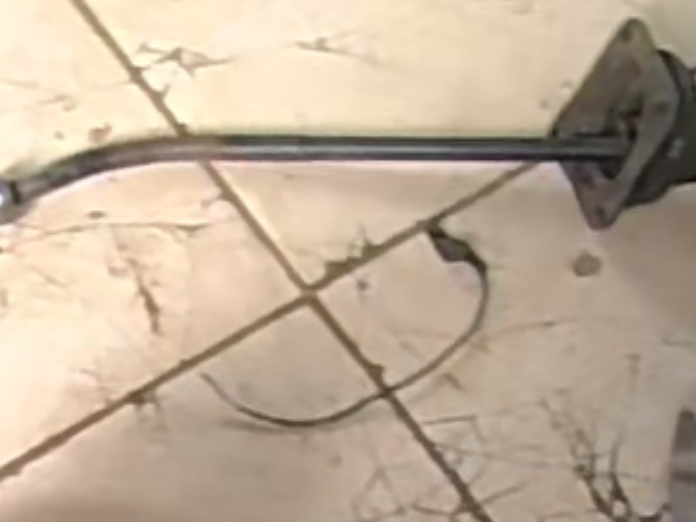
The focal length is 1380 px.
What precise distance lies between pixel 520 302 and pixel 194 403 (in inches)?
7.95

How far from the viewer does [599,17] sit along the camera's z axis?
918 mm

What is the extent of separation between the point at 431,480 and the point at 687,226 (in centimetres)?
22.7

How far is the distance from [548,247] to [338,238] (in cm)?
12.8

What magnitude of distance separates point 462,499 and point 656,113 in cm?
24.2

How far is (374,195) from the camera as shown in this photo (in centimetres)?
85.7

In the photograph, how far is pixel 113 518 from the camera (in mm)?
749

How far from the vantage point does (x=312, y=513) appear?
2.492 ft

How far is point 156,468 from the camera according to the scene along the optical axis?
30.09 inches

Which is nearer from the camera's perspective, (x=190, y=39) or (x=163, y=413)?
(x=163, y=413)

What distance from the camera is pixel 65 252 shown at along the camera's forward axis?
0.843 meters

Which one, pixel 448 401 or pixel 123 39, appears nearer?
pixel 448 401

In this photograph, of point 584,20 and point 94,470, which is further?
point 584,20

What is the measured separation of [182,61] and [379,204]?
6.71 inches

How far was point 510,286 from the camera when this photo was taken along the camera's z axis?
831 millimetres

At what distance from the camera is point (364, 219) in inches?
33.51

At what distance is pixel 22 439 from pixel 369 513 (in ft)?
0.666

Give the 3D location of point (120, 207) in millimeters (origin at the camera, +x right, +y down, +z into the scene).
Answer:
(-141, -33, 857)

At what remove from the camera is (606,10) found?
3.027 ft

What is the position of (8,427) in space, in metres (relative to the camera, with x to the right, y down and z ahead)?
(-0.195, 0.096, 0.788)

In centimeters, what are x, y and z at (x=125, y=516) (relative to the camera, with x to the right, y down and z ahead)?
(-12.2, 13.9, 74.9)
